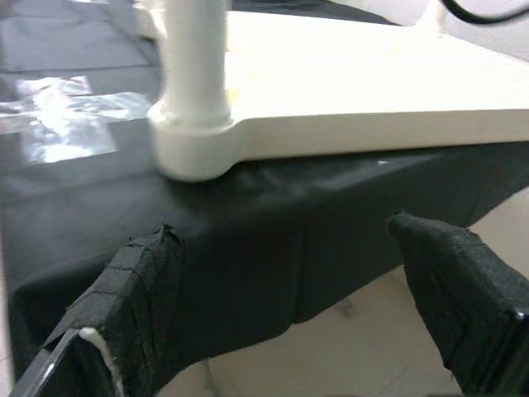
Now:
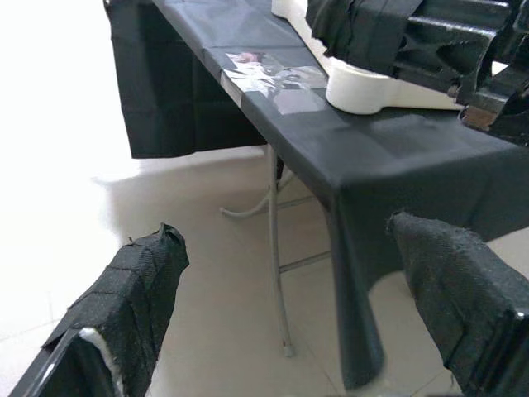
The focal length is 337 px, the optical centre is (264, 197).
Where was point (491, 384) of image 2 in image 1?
on the gripper
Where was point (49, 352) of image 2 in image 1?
on the gripper
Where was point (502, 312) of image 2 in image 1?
on the gripper
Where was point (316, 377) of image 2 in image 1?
out of view
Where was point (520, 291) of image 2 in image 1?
on the gripper
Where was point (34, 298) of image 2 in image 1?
out of view
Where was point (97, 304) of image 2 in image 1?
on the gripper
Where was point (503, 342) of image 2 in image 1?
on the gripper
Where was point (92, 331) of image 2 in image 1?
on the gripper
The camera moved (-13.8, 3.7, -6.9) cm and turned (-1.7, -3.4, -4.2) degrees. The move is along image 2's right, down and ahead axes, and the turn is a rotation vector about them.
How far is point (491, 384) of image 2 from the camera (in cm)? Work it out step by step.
Match in image 1: it moves with the camera, so can't triangulate
Depth by eye ≈ 6.5 cm
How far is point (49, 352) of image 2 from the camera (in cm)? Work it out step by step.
Match in image 1: it moves with the camera, so can't triangulate
Depth by eye ≈ 5.7 cm
